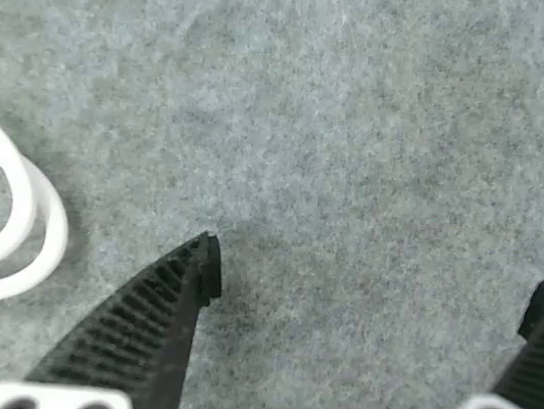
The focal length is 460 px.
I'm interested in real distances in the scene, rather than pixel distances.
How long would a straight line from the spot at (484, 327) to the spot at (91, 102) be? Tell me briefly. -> Around 13.3 centimeters.
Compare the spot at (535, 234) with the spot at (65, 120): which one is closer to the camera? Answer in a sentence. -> That would be the spot at (65, 120).
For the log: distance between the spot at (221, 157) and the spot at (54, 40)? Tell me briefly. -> Straight line: 5.6 centimeters.
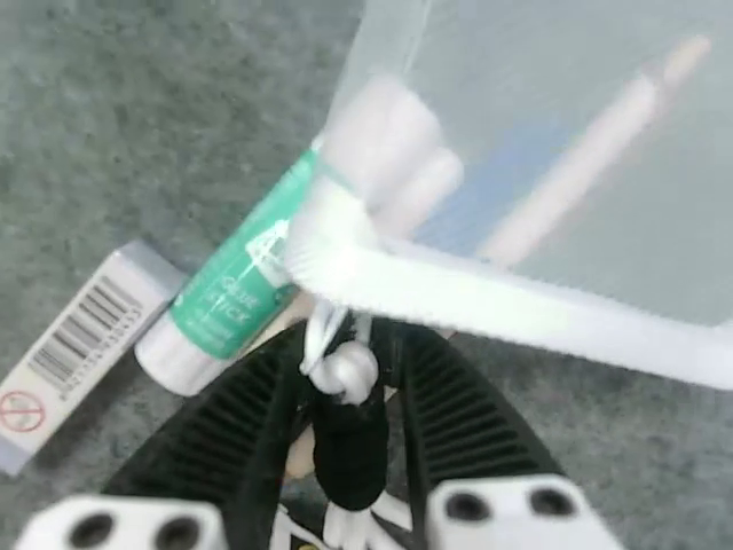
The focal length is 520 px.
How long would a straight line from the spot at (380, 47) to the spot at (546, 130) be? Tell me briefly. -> Around 3.8 centimeters.
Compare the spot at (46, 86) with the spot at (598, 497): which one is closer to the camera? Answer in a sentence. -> That would be the spot at (46, 86).
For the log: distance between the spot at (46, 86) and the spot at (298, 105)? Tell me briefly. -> Straight line: 4.8 centimeters.
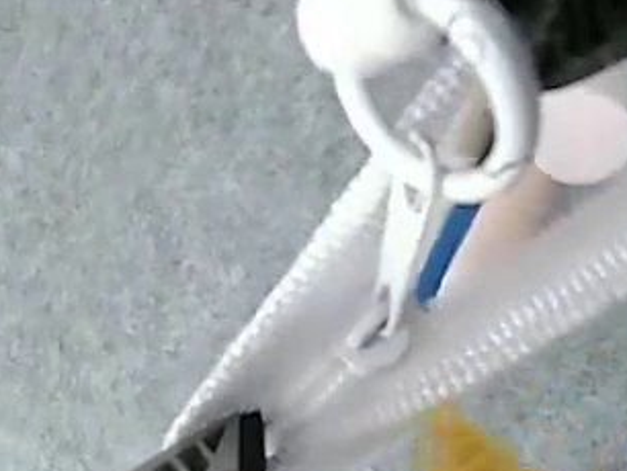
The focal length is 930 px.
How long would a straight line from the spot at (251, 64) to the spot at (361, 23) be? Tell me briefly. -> Around 23.9 centimeters.
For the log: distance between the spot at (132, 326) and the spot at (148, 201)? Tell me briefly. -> Straight line: 4.7 centimeters.
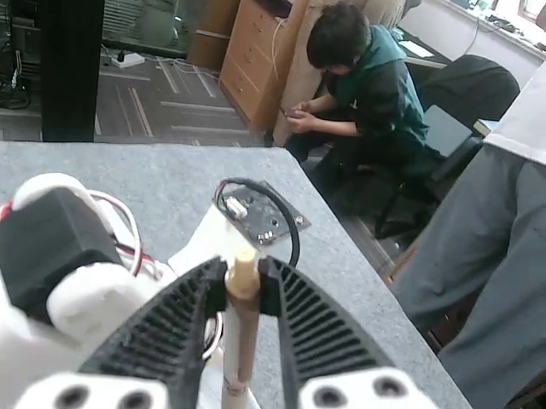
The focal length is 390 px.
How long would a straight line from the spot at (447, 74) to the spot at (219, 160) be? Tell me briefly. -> Around 126.2 centimeters.
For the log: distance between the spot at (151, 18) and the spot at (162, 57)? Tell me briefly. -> Straight line: 21.5 centimeters.
